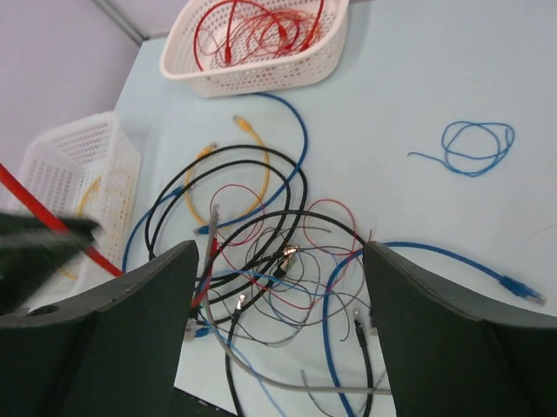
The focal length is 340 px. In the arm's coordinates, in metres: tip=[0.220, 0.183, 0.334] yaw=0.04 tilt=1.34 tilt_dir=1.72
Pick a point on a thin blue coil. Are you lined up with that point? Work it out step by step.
Thin blue coil: at (474, 148)
Where the gripper would land if lowered vertically: (395, 321)
Gap right in the picture ≈ 0.130 m
Gap up in the picture ≈ 0.209 m
Picture right, in the arm's axes = (cos(yaw), sin(yaw)) = (cos(0.04), sin(0.04)) = (0.999, 0.040)
Picture up, in the arm's axes = (-sin(yaw), cos(yaw)) = (-0.040, 0.999)
Move = gap right × picture right + gap up × picture up = 0.130 × (0.999, 0.040) + 0.209 × (-0.040, 0.999) = (0.122, 0.214) m
Goal = tip + move = (0.220, 0.183) + (0.122, 0.214) = (0.342, 0.397) m
Distance to move = √(0.122² + 0.214²) = 0.246 m
Lined up (within 0.02 m)? 0.246 ≥ 0.02, so no
